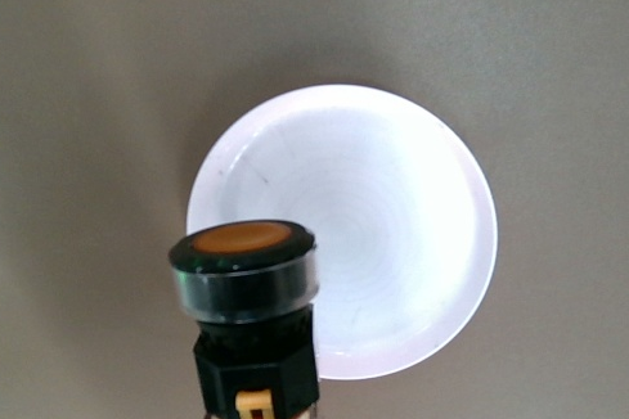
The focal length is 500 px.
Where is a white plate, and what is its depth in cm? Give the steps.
Location: (351, 162)
Opposite edges: (252, 110), (459, 330)
Size in pixels = √((459 − 252)² + (330 − 110)²) = 302 px
Real size ≈ 18.0 cm
Depth = focal length × real size ÷ size in pixels = 500 × 18.0 ÷ 302 = 29.8 cm
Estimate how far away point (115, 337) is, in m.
0.365
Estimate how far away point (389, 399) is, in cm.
35.5
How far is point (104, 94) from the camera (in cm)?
29.8
